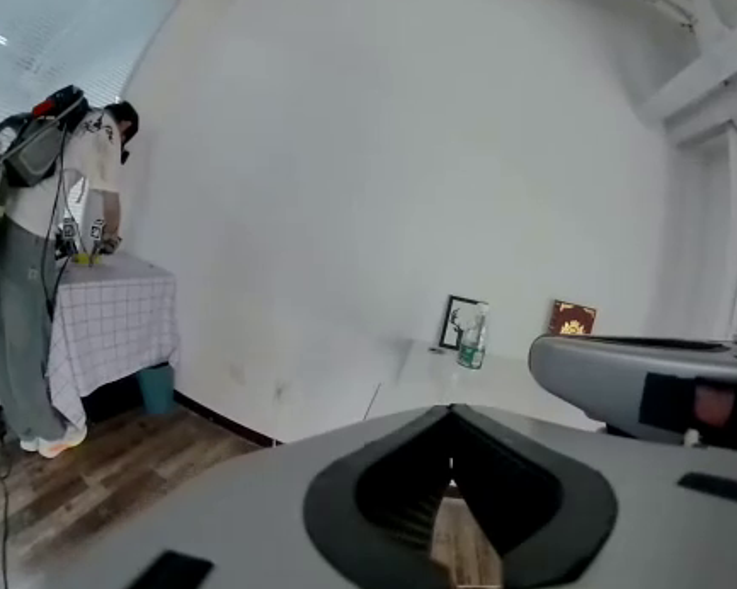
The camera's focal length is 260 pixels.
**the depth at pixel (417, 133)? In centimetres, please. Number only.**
89.6

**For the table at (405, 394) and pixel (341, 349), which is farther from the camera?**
pixel (341, 349)

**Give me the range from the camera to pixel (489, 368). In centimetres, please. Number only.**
76.6

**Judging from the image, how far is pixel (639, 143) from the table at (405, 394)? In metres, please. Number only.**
1.397

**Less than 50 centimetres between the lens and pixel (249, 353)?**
No

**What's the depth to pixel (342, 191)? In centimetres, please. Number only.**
100.1

